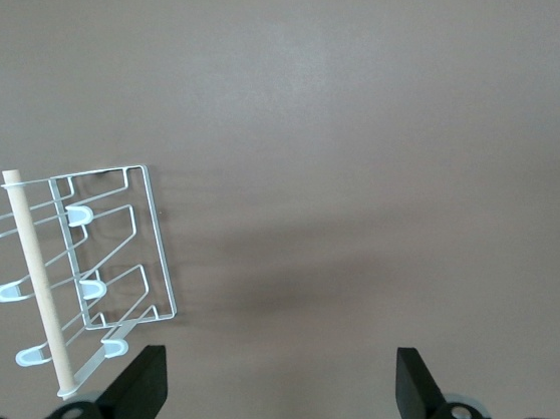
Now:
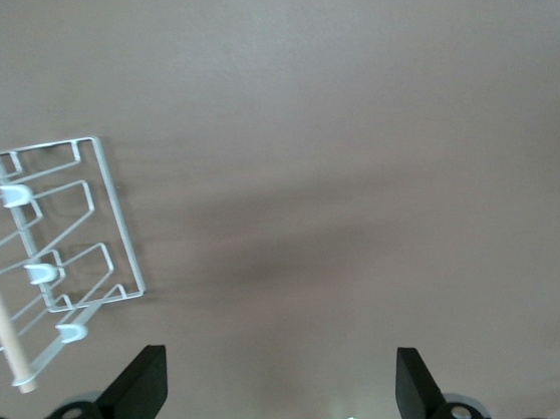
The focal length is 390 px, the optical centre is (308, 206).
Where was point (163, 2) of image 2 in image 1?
[215, 48]
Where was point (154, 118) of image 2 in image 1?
[198, 150]
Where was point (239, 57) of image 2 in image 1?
[280, 98]
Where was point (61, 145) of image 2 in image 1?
[112, 172]
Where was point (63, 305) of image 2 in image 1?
[99, 323]
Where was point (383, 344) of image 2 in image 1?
hidden
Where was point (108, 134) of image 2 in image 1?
[156, 163]
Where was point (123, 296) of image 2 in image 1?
[156, 317]
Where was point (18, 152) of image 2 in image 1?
[73, 177]
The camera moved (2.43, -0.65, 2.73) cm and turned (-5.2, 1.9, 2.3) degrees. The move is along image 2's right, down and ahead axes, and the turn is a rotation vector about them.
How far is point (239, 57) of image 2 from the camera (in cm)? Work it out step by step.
Same point in image 1: (280, 98)
Lens distortion: small
Without the rotation = (280, 98) rotated by (5.2, -1.9, -2.3) degrees = (261, 60)
Shift in x = 261 - 239 = 22 px
Pixels from centre = 261 - 308 = -47 px
Depth = (focal length * move right - pixels from centre * move ahead) / shift = (390 * 2.43 - (-47) * 2.73) / 22 = (947.7 - (-128.31)) / 22 = 1076.01 / 22 = 48.9 cm
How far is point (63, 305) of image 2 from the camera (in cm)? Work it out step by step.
Same point in image 1: (99, 323)
Lens distortion: small
Without the rotation = (99, 323) rotated by (5.2, -1.9, -2.3) degrees = (91, 296)
Shift in x = 91 - 63 = 28 px
Pixels from centre = 91 - 308 = -217 px
Depth = (focal length * move right - pixels from centre * move ahead) / shift = (390 * 2.43 - (-217) * 2.73) / 28 = (947.7 - (-592.41)) / 28 = 1540.11 / 28 = 55.0 cm
